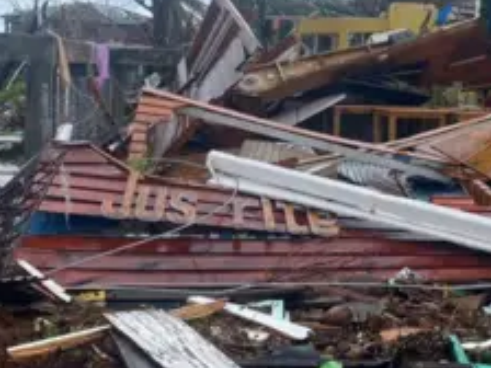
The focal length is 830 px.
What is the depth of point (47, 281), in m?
4.645
